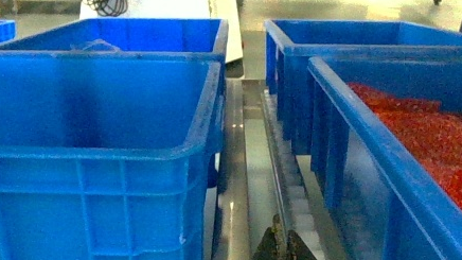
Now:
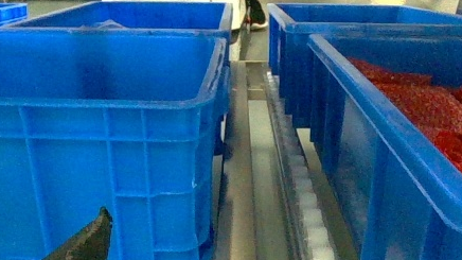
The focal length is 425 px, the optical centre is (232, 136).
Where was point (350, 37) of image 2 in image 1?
[352, 60]
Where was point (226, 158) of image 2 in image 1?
[220, 191]
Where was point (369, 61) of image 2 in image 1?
[372, 85]
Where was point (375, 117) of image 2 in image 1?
[389, 168]
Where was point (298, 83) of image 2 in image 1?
[297, 107]
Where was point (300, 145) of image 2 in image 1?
[300, 174]
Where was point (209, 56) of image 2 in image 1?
[201, 85]
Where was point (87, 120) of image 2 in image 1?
[58, 172]
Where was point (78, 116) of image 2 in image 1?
[48, 167]
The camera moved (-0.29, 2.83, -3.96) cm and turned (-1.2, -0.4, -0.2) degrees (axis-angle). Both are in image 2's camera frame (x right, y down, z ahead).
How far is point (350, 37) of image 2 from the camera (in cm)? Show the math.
In image 1: (352, 60)
Lens distortion: small
With the camera's turn undone = (352, 60) rotated by (1.2, 0.4, 0.2) degrees = (356, 51)
Shift in y = 51 - 37 = 14 px
Pixels from centre = 51 - 136 = -85 px
Depth = (focal length * move down - pixels from centre * move ahead) / shift = (425 * 2.83 - (-85) * (-3.96)) / 14 = (1202.75 - 336.6) / 14 = 866.15 / 14 = 61.9 cm
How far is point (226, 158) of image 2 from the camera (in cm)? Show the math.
In image 1: (220, 191)
Lens distortion: small
With the camera's turn undone = (220, 191) rotated by (1.2, 0.4, 0.2) degrees = (223, 182)
Shift in y = 182 - 158 = 24 px
Pixels from centre = 182 - 136 = 46 px
Depth = (focal length * move down - pixels from centre * move ahead) / shift = (425 * 2.83 - 46 * (-3.96)) / 24 = (1202.75 - (-182.16)) / 24 = 1384.91 / 24 = 57.7 cm
